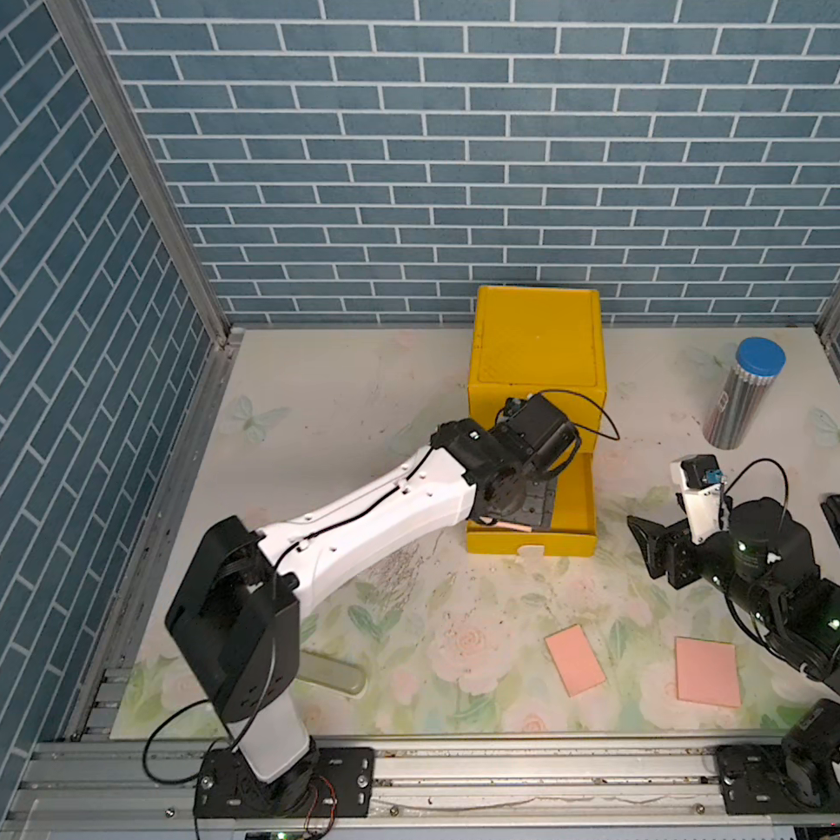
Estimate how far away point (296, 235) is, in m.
1.11
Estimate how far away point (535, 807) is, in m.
0.74
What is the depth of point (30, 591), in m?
0.77
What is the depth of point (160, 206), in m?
1.03
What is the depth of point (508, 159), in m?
1.00
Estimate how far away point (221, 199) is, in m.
1.05
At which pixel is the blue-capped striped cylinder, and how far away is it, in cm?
(737, 406), 98.2 cm
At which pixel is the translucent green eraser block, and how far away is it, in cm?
(347, 677), 80.0 cm
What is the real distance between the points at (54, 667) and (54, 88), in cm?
73.7
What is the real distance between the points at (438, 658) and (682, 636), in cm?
33.0
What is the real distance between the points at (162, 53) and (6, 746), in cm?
88.6
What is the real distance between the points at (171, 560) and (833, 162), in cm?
118.0
